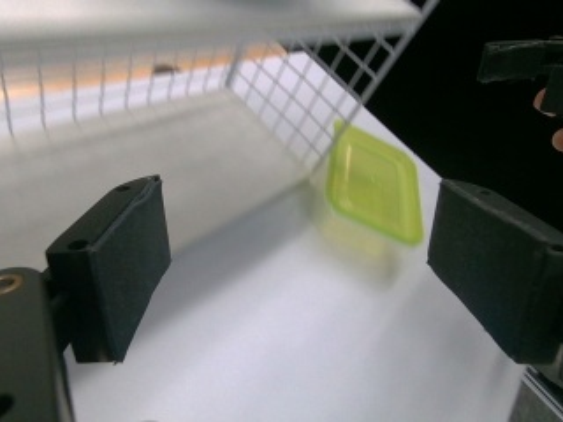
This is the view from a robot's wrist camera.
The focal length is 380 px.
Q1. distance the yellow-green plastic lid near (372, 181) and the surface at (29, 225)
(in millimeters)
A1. 316 millimeters

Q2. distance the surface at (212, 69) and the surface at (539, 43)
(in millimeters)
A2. 342 millimeters

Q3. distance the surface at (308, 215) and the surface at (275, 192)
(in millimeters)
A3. 48 millimeters

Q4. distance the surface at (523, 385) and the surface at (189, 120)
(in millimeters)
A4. 434 millimeters

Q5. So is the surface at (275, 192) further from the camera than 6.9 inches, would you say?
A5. yes

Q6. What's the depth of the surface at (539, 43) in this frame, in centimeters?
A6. 25.0 centimeters

